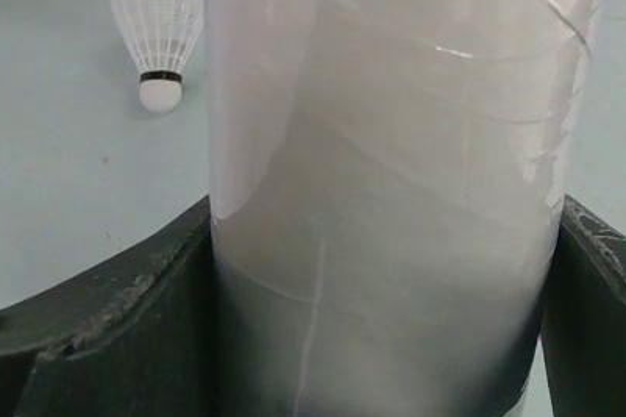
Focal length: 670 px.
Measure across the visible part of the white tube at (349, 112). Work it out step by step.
True size ≈ 4.8 cm
Opposite edges: (209, 112), (575, 112)
Size in the image = 575 - 209 = 366 px
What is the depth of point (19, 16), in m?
0.571
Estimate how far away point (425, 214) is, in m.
0.081
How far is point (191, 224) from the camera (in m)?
0.114
